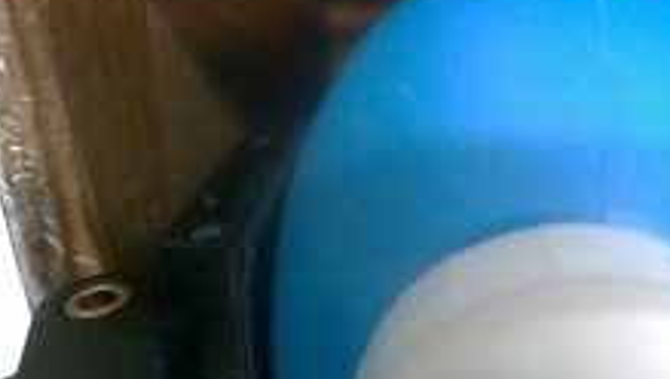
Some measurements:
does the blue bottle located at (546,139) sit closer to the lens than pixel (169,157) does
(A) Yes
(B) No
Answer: A
